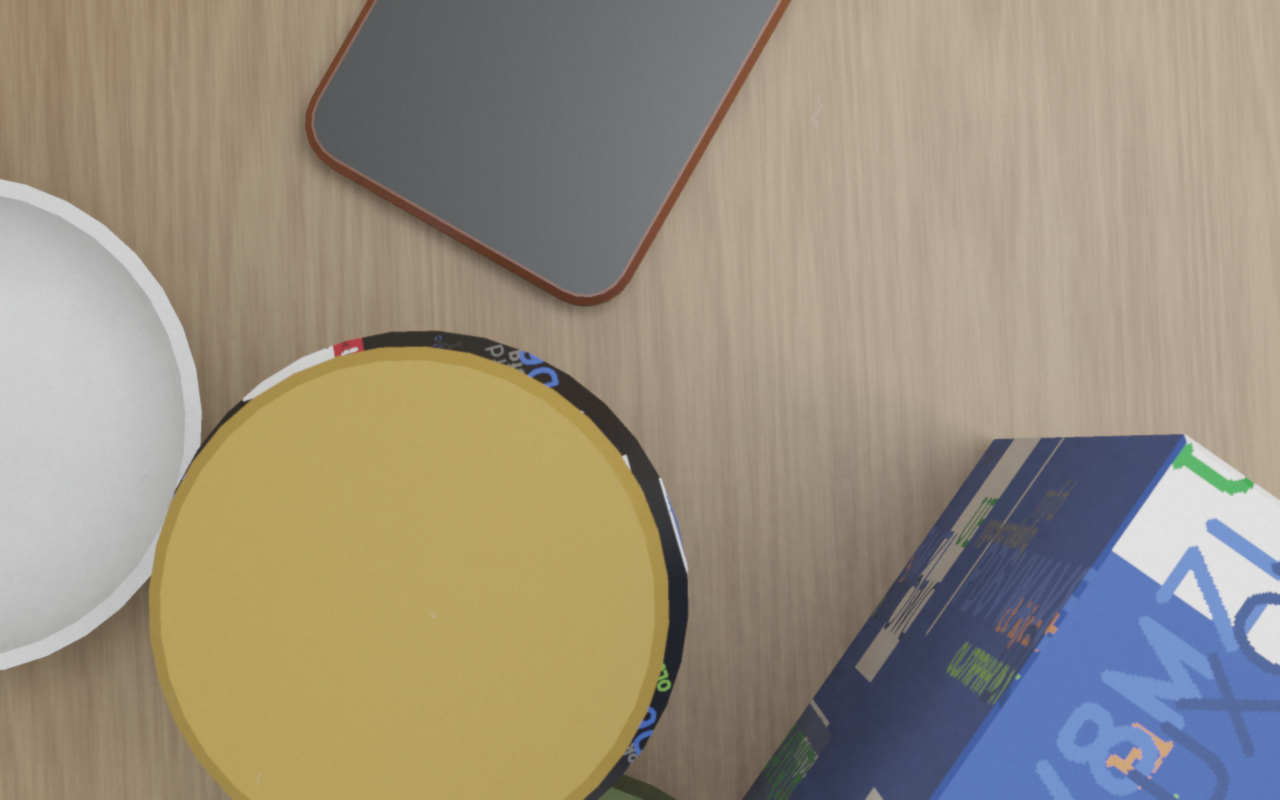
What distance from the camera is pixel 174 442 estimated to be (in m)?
0.453

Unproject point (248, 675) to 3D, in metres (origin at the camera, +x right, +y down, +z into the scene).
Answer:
(-0.055, 0.039, 0.333)

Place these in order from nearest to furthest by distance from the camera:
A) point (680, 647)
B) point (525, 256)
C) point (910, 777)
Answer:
point (910, 777) < point (680, 647) < point (525, 256)

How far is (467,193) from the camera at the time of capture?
0.463m

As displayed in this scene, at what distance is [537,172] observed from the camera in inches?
18.22

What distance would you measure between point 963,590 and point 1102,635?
8.1 centimetres

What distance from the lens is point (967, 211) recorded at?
0.471 m

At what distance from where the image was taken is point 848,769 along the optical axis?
37.6cm

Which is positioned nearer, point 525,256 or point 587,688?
point 587,688

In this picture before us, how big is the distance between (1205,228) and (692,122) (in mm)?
105

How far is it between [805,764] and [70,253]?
17.1 centimetres

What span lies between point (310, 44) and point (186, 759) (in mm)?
145

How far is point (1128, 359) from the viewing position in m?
0.470

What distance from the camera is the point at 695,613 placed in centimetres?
46.9

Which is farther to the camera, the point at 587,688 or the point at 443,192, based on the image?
the point at 443,192

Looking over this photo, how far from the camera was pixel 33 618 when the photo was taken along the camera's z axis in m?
0.452

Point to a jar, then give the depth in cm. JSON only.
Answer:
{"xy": [418, 581], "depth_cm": 33.3}

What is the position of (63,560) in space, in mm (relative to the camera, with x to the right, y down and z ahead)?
(-113, 31, 462)
